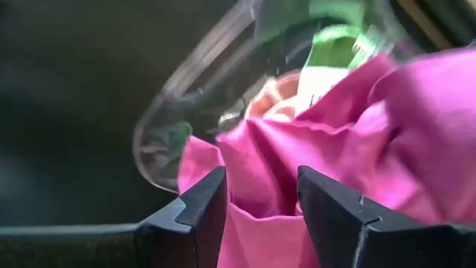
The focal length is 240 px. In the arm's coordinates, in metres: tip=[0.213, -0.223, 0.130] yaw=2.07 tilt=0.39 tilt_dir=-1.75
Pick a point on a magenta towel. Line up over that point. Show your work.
Magenta towel: at (260, 175)
Spot straight below the gripper: (276, 161)
Error right in the image ≈ -0.009 m
Error up in the image ≈ -0.009 m
Image right, in the arm's axes = (cos(yaw), sin(yaw)) = (cos(2.07), sin(2.07)) = (-0.479, 0.878)
Image up, in the arm's axes = (-sin(yaw), cos(yaw)) = (-0.878, -0.479)
Move = error right * image right + error up * image up = -0.009 * (-0.479, 0.878) + (-0.009) * (-0.878, -0.479) = (0.012, -0.004) m
Target = tip + move = (0.213, -0.223) + (0.012, -0.004) = (0.225, -0.227) m
Distance to move = sqrt(0.012^2 + (-0.004)^2) = 0.013 m
Lined up already (within 0.02 m)? 0.013 < 0.02, so yes
